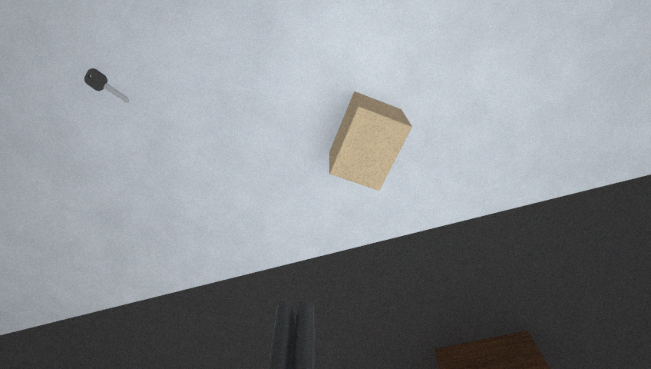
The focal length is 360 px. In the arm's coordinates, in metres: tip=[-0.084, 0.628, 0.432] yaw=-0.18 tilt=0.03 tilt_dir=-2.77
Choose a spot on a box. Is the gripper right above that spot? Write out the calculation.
Box: pixel (368, 141)
Spot straight below the gripper: (320, 83)
Offset right in the image ≈ 0.054 m
Offset up in the image ≈ -0.051 m
Image right, in the arm's axes = (cos(yaw), sin(yaw)) = (cos(-0.18), sin(-0.18)) = (0.984, -0.179)
Image up, in the arm's axes = (-sin(yaw), cos(yaw)) = (0.179, 0.984)
Move = offset right × image right + offset up × image up = 0.054 × (0.984, -0.179) + (-0.051) × (0.179, 0.984) = (0.044, -0.060) m
Goal = tip + move = (-0.084, 0.628) + (0.044, -0.060) = (-0.040, 0.568) m
Distance to move = √(0.044² + (-0.060)²) = 0.074 m
Lined up (within 0.02 m)? 0.074 ≥ 0.02, so no
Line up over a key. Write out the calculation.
Key: pixel (101, 83)
Spot straight below the gripper: (320, 83)
Offset right in the image ≈ -0.269 m
Offset up in the image ≈ 0.005 m
Image right, in the arm's axes = (cos(yaw), sin(yaw)) = (cos(-0.18), sin(-0.18)) = (0.984, -0.179)
Image up, in the arm's axes = (-sin(yaw), cos(yaw)) = (0.179, 0.984)
Move = offset right × image right + offset up × image up = -0.269 × (0.984, -0.179) + 0.005 × (0.179, 0.984) = (-0.264, 0.053) m
Goal = tip + move = (-0.084, 0.628) + (-0.264, 0.053) = (-0.348, 0.681) m
Distance to move = √((-0.264)² + 0.053²) = 0.269 m
Lined up to begin with (within 0.02 m)? 0.269 ≥ 0.02, so no
